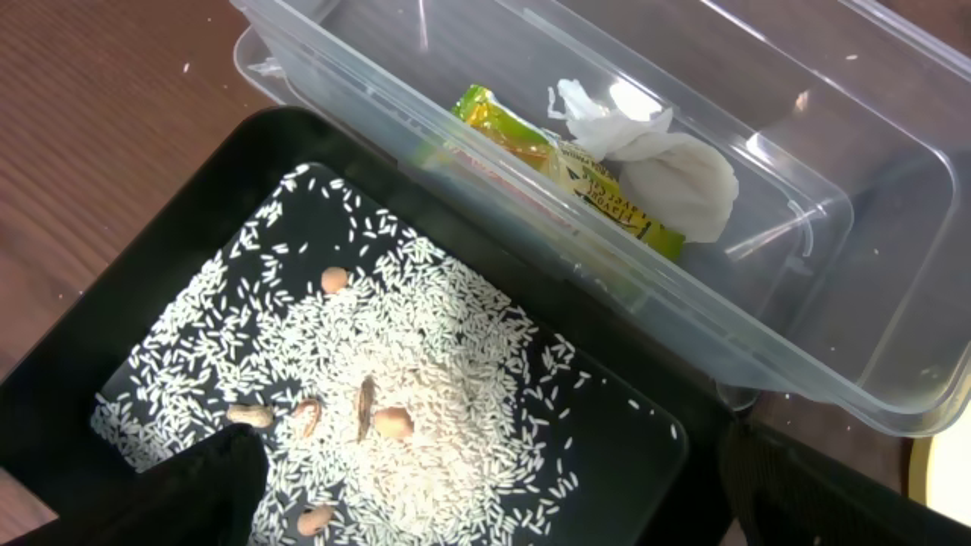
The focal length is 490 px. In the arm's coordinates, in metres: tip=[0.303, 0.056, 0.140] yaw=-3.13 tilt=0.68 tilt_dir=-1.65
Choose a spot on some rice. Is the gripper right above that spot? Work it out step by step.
Rice: at (410, 396)
Spot straight below the gripper: (463, 411)
Gap right in the picture ≈ -0.026 m
Gap up in the picture ≈ 0.006 m
Picture right, in the arm's axes = (cos(yaw), sin(yaw)) = (cos(-3.13), sin(-3.13)) = (-1.000, -0.012)
Picture up, in the arm's axes = (-sin(yaw), cos(yaw)) = (0.012, -1.000)
Move = gap right · picture right + gap up · picture up = -0.026 · (-1.000, -0.012) + 0.006 · (0.012, -1.000) = (0.026, -0.006) m
Target = tip + move = (0.303, 0.056) + (0.026, -0.006) = (0.329, 0.050) m
Length of the move = √(0.026² + (-0.006)²) = 0.027 m
Lined up (within 0.02 m)? 0.027 ≥ 0.02, so no
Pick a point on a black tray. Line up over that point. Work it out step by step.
Black tray: at (181, 213)
Spot straight below the gripper: (463, 411)
Gap right in the picture ≈ -0.130 m
Gap up in the picture ≈ 0.087 m
Picture right, in the arm's axes = (cos(yaw), sin(yaw)) = (cos(-3.13), sin(-3.13)) = (-1.000, -0.012)
Picture up, in the arm's axes = (-sin(yaw), cos(yaw)) = (0.012, -1.000)
Move = gap right · picture right + gap up · picture up = -0.130 · (-1.000, -0.012) + 0.087 · (0.012, -1.000) = (0.131, -0.085) m
Target = tip + move = (0.303, 0.056) + (0.131, -0.085) = (0.434, -0.029) m
Length of the move = √(0.131² + (-0.085)²) = 0.156 m
Already lined up (within 0.02 m)? 0.156 ≥ 0.02, so no
